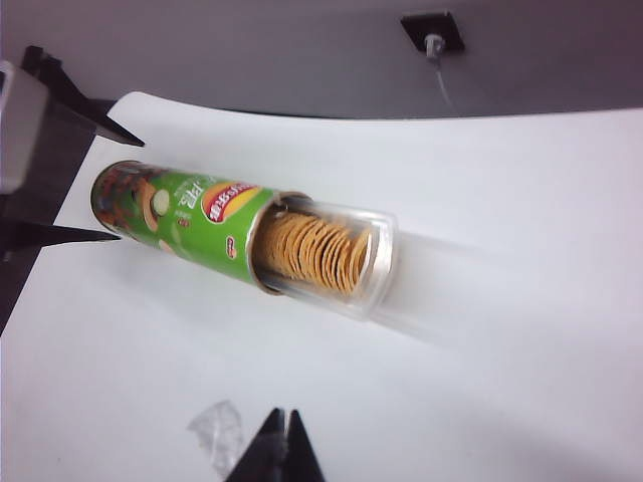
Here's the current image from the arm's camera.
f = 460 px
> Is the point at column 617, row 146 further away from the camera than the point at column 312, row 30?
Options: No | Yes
No
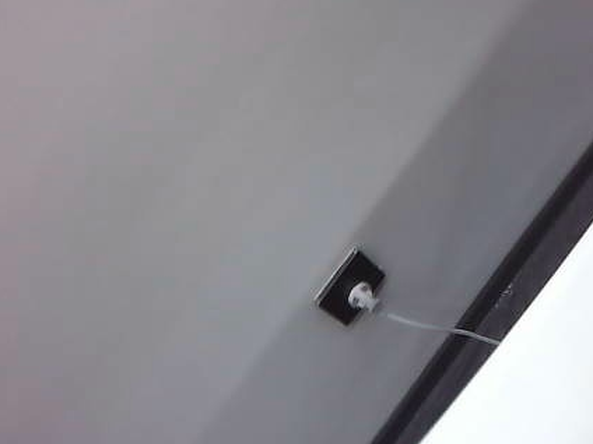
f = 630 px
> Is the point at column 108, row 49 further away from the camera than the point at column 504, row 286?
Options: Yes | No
No
